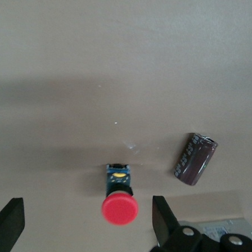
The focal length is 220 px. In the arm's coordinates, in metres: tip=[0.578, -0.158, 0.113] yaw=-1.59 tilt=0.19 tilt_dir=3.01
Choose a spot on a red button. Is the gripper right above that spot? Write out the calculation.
Red button: at (119, 208)
Where the gripper would land: (96, 141)
Error right in the image ≈ 0.026 m
Error up in the image ≈ -0.047 m
Image right, in the arm's axes = (cos(yaw), sin(yaw)) = (cos(-1.59), sin(-1.59)) = (-0.019, -1.000)
Image up, in the arm's axes = (-sin(yaw), cos(yaw)) = (1.000, -0.019)
Move = error right × image right + error up × image up = 0.026 × (-0.019, -1.000) + (-0.047) × (1.000, -0.019) = (-0.047, -0.025) m
Goal = tip + move = (0.578, -0.158) + (-0.047, -0.025) = (0.531, -0.183) m
Distance to move = √((-0.047)² + (-0.025)²) = 0.053 m
Lined up (within 0.02 m)? 0.053 ≥ 0.02, so no
